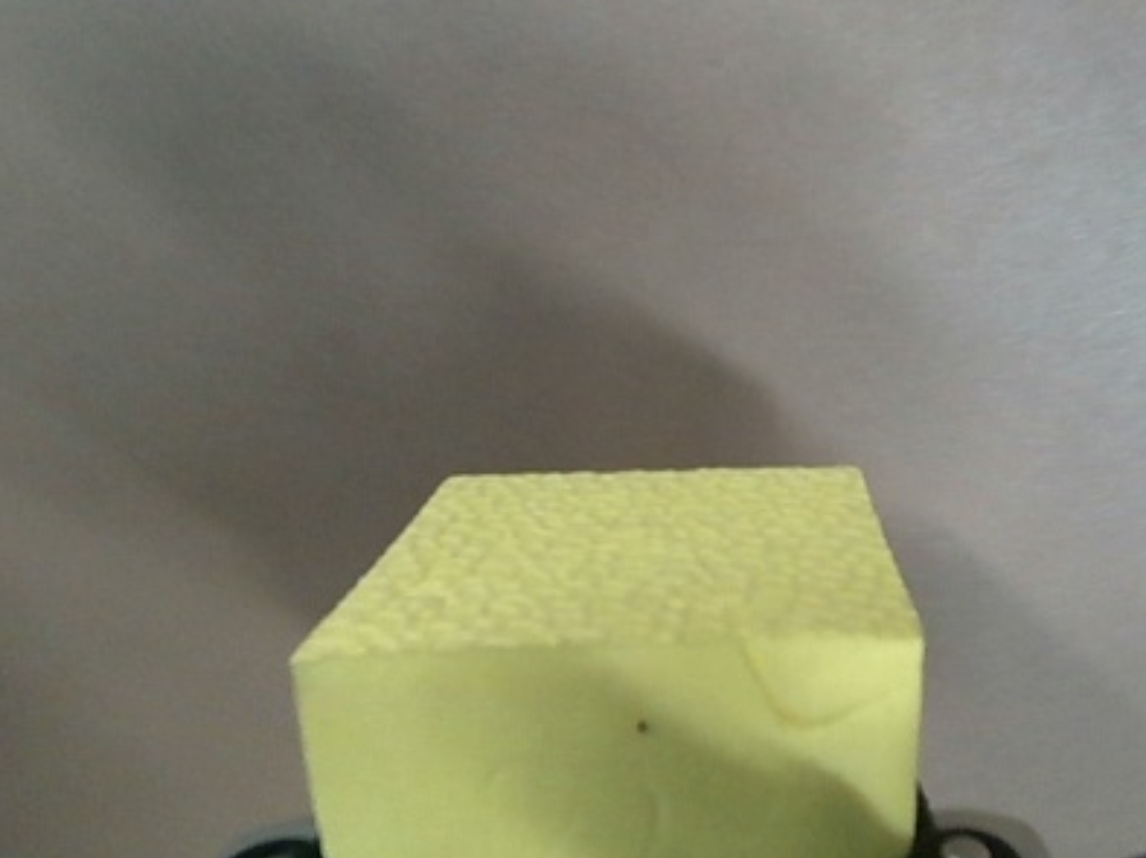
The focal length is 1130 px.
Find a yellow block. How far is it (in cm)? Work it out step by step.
Position in the image: (612, 705)
Opposite edges: (306, 747), (914, 747)
Size in the image = 914 - 306 = 608 px
Real size ≈ 5.8 cm
Distance from the camera = focal length · real size / size in the image = 1130 · 5.8 / 608 = 10.8 cm
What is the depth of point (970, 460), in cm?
20.2
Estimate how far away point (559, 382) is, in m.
0.205
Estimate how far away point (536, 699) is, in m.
0.105
